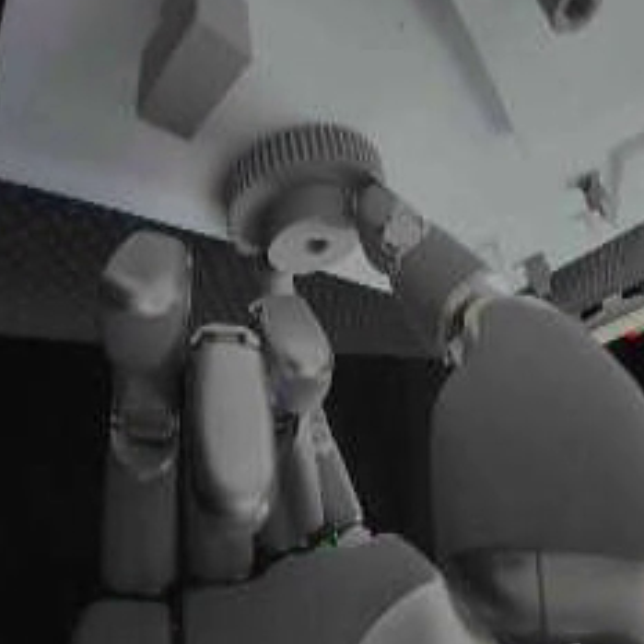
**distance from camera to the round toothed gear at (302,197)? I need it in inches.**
4.7 inches

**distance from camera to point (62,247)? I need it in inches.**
5.2 inches

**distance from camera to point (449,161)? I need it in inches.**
5.6 inches

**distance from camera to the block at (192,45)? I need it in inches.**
2.2 inches

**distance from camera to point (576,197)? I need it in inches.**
7.5 inches

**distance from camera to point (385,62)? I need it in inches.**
3.8 inches

